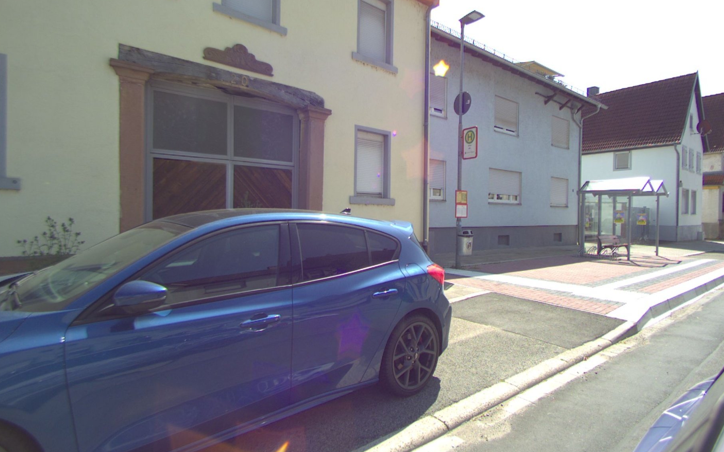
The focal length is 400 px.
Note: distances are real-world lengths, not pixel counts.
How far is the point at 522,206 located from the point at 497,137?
10.4 ft

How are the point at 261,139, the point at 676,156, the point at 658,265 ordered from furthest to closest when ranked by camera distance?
the point at 676,156, the point at 658,265, the point at 261,139

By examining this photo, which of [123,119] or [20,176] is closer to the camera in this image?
[20,176]

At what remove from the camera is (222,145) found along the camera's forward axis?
274 inches

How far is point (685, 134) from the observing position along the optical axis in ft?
76.7

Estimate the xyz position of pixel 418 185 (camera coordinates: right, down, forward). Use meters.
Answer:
(1.40, -0.98, 9.80)

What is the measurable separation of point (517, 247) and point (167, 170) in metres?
13.6

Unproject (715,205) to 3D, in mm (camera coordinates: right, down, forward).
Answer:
(28730, -1638, 32396)

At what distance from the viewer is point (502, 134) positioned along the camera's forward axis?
50.7 feet

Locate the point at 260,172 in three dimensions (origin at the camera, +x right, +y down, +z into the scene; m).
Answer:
(-1.91, -0.97, 7.41)

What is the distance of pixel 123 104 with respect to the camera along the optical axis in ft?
18.7

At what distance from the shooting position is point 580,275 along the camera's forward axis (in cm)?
903

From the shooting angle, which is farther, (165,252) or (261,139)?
(261,139)

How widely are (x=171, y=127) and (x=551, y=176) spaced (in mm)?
16464

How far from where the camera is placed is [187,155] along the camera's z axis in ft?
21.7

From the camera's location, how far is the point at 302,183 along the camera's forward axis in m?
7.84

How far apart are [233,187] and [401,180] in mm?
4018

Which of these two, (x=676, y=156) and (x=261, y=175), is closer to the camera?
(x=261, y=175)

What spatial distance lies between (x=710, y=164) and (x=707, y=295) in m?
34.3

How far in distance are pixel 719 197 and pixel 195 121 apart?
40663 mm

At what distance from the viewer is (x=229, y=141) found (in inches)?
277

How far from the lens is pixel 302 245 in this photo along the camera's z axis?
104 inches

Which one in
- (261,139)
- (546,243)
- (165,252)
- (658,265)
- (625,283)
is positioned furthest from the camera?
(546,243)
